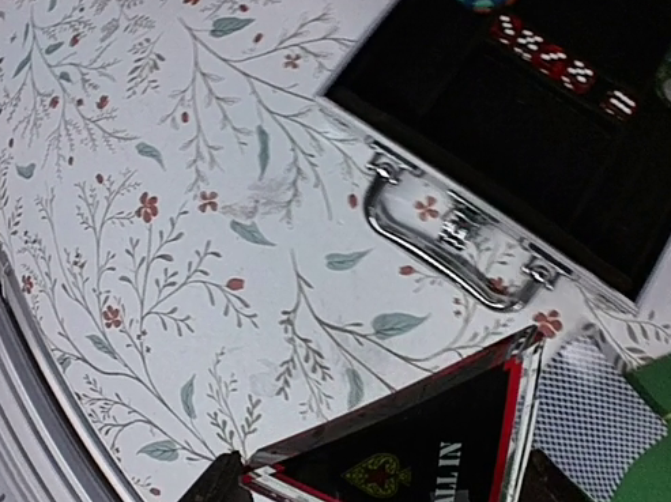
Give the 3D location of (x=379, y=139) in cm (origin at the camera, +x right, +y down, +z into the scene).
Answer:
(2.2, -5.6, 22.9)

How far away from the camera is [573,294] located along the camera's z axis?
0.761 ft

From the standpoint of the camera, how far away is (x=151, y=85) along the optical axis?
300mm

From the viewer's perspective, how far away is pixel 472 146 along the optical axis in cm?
23.9

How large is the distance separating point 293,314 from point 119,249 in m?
0.13

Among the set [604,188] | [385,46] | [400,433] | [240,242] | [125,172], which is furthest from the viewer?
[125,172]

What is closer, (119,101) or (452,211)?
(452,211)

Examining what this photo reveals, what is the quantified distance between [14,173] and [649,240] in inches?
17.74

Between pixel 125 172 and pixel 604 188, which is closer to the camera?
pixel 604 188

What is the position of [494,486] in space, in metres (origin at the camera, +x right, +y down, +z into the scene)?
(0.031, 0.047, 0.080)

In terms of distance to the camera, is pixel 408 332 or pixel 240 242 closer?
pixel 408 332

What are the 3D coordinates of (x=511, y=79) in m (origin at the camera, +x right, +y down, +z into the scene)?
(0.100, -0.099, 0.241)

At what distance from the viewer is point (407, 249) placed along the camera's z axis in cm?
25.0

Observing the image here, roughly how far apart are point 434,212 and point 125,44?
0.26m

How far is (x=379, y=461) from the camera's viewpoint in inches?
3.23

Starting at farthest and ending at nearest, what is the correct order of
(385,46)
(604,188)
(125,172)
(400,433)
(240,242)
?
(125,172) → (240,242) → (385,46) → (604,188) → (400,433)

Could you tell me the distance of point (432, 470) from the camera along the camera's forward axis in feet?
0.27

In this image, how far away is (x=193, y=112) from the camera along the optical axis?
29.0 cm

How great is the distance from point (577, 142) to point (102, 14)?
1.211 feet

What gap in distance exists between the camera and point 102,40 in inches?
12.47

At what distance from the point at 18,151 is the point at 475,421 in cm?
39.8

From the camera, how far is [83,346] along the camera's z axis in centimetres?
29.1

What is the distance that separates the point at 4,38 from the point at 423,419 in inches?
19.71
